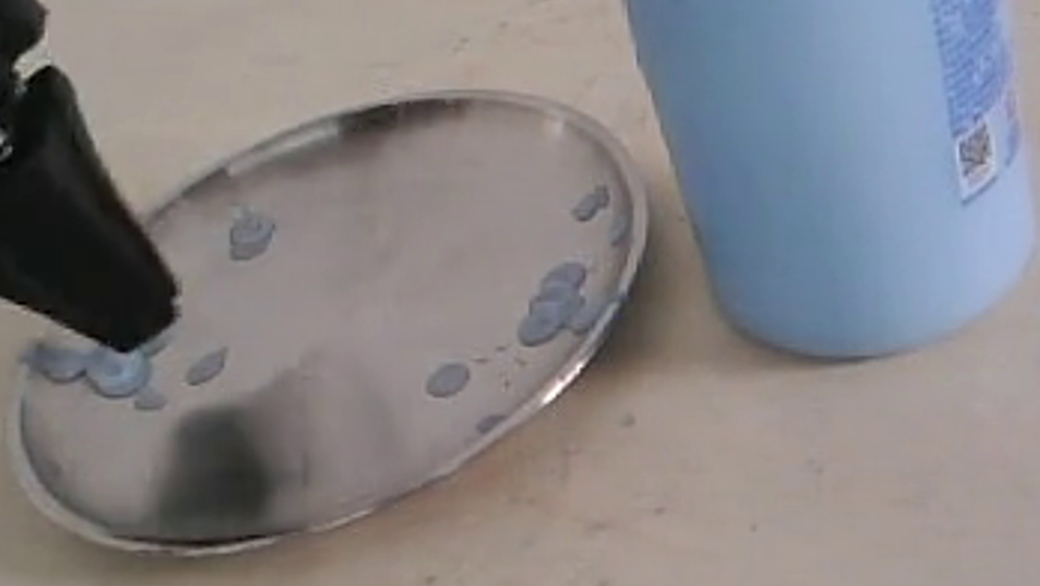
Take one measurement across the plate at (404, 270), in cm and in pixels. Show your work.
Physical size ≈ 20.6 cm
Edge pixels: (18, 477), (635, 168)
Size in the image = sqrt((635 - 18)^2 + (477 - 168)^2) = 690 px
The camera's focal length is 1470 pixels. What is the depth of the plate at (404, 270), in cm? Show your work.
Depth = focal length * physical size / size in the image = 1470 * 20.6 / 690 = 43.9 cm
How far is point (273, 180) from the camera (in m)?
0.532
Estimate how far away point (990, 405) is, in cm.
36.0
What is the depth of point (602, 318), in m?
0.406
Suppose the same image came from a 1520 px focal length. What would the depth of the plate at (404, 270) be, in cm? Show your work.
Depth = focal length * physical size / size in the image = 1520 * 20.6 / 690 = 45.4 cm
